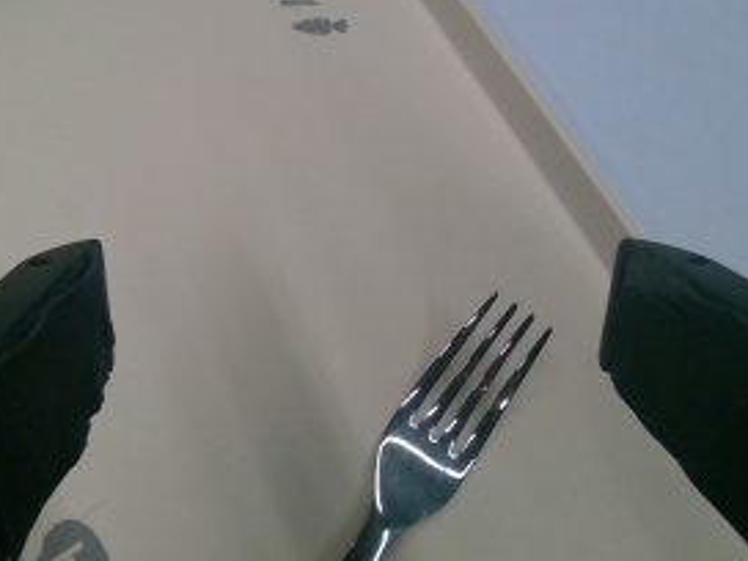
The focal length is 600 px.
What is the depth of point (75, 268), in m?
0.09
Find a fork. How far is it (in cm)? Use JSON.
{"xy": [424, 455], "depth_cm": 16.4}
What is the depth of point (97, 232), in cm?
18.6
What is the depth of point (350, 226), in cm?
19.0
